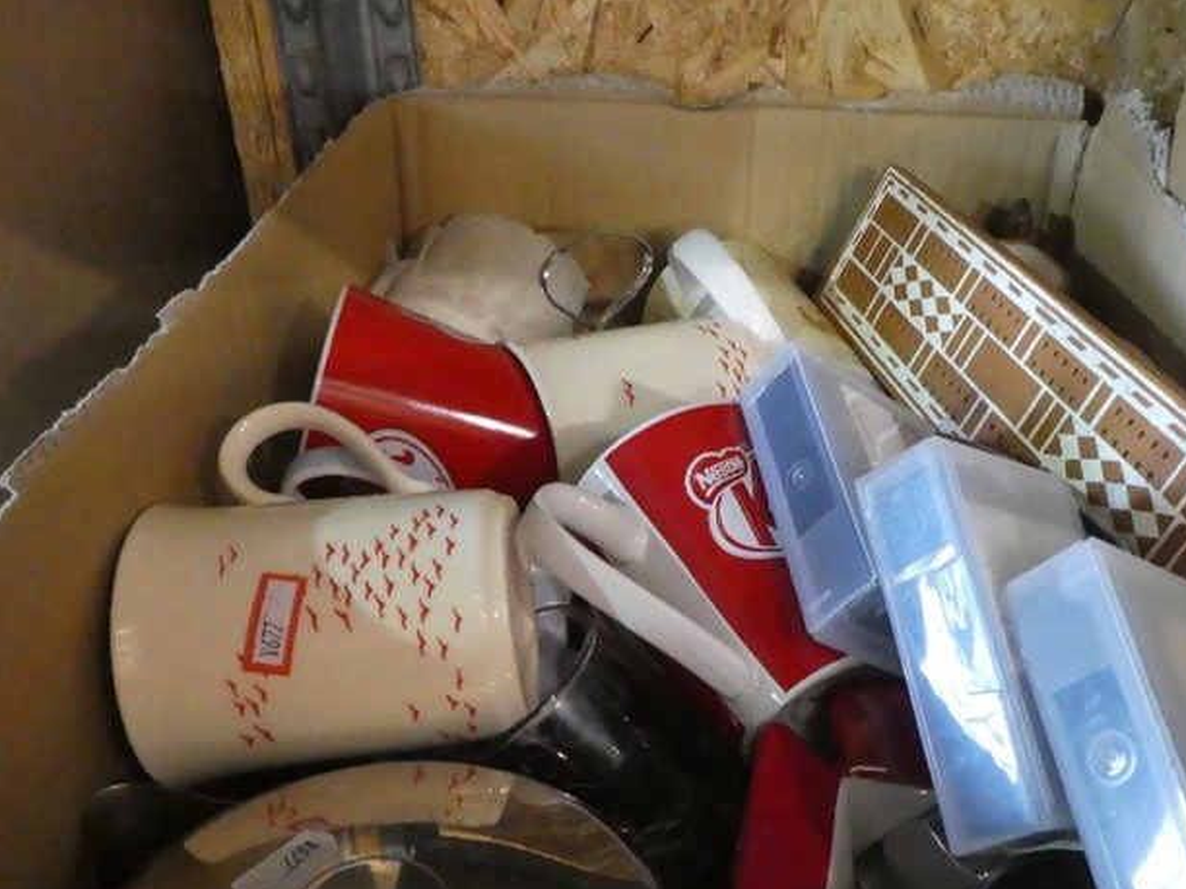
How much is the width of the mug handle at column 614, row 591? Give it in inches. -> Roughly 1.1 in.
